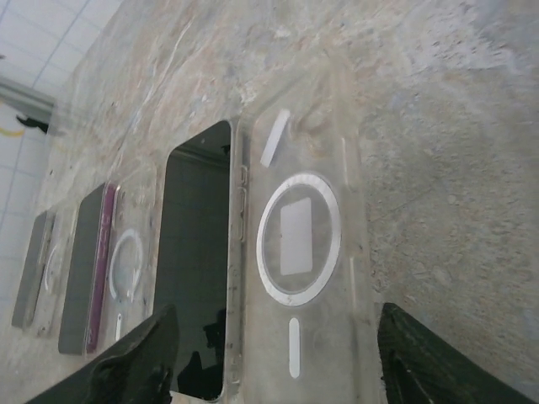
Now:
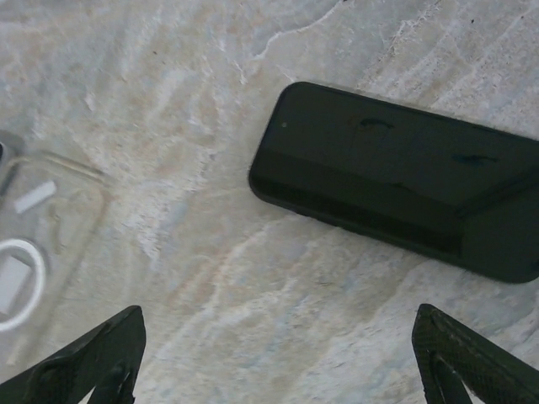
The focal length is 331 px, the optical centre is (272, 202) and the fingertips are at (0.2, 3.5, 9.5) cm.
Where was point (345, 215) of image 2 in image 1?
out of view
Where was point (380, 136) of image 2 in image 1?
out of view
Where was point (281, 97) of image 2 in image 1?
out of view
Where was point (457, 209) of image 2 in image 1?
out of view
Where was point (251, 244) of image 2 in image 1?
out of view
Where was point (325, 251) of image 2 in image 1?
out of view
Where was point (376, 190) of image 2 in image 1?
out of view
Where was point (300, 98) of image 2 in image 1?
out of view
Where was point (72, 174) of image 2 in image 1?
[302, 88]
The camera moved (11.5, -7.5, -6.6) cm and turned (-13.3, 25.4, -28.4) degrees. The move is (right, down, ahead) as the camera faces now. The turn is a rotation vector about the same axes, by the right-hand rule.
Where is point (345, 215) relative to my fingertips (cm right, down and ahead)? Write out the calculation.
Same point in image 1: out of view, so can't triangulate
Depth by eye ≈ 17.1 cm
Right of the camera = (x − centre x) × depth / focal length = (345 − 272) × 17.1 / 331 = 3.8 cm
Down from the camera = (y − centre y) × depth / focal length = (215 − 202) × 17.1 / 331 = 0.7 cm
From the fingertips = (right, down, depth) − fingertips = (3.8, 0.7, 17.1) − (0.2, 3.5, 9.5) = (3.6, -2.8, 7.6) cm
Between the fingers? no
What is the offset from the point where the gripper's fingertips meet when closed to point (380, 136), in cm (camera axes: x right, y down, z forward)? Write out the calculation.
Same point in image 1: out of view, so can't triangulate
Depth by eye ≈ 17.7 cm
Right of the camera = (x − centre x) × depth / focal length = (380 − 272) × 17.7 / 331 = 5.8 cm
Down from the camera = (y − centre y) × depth / focal length = (136 − 202) × 17.7 / 331 = -3.5 cm
From the fingertips = (right, down, depth) − fingertips = (5.8, -3.5, 17.7) − (0.2, 3.5, 9.5) = (5.6, -7.0, 8.2) cm
Between the fingers? no
